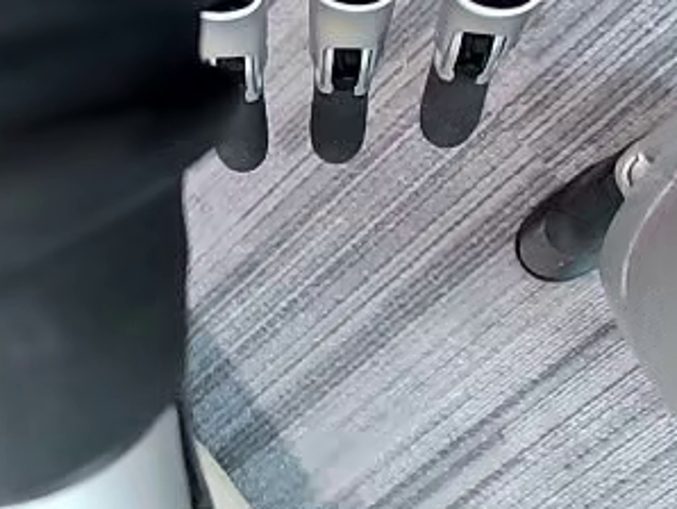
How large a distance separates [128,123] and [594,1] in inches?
22.70

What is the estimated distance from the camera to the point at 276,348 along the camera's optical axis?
0.641 metres

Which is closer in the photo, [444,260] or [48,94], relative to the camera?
[48,94]

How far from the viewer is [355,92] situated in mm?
178

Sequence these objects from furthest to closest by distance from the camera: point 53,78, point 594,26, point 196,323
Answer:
1. point 196,323
2. point 594,26
3. point 53,78

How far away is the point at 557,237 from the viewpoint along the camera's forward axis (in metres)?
0.546

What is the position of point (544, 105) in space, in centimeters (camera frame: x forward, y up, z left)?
(56.6, 12.1, -16.5)

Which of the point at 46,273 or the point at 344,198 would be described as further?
the point at 344,198

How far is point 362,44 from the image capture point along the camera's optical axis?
0.518ft

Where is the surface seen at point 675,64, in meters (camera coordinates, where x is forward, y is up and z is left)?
(0.539, 0.145, -0.255)

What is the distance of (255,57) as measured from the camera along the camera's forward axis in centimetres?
14.9

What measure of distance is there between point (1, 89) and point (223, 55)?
100 mm

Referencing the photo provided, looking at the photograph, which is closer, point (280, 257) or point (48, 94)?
point (48, 94)

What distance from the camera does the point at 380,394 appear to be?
2.027ft

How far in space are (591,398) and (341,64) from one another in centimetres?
48.3

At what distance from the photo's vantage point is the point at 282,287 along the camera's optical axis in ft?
2.090

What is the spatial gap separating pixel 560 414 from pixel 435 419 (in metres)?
0.100

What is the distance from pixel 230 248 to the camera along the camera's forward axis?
0.651m

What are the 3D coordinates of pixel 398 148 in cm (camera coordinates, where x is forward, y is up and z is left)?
(60.1, 9.2, -5.2)

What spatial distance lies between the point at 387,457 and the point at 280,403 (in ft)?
0.347

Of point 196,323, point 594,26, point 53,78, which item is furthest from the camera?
point 196,323

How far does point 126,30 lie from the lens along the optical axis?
0.052 m

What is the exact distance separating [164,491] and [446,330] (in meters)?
0.540
